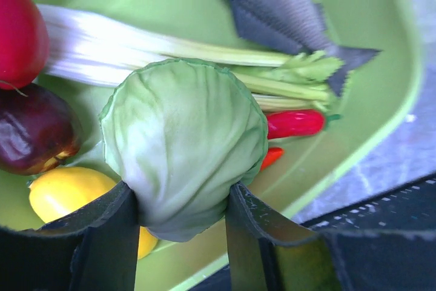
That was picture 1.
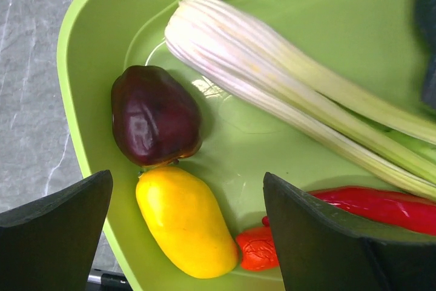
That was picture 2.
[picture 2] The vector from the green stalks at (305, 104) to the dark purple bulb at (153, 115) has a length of 11.2cm.
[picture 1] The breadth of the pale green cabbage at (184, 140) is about 7.3cm.
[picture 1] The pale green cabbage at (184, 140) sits 11.1cm from the camera.
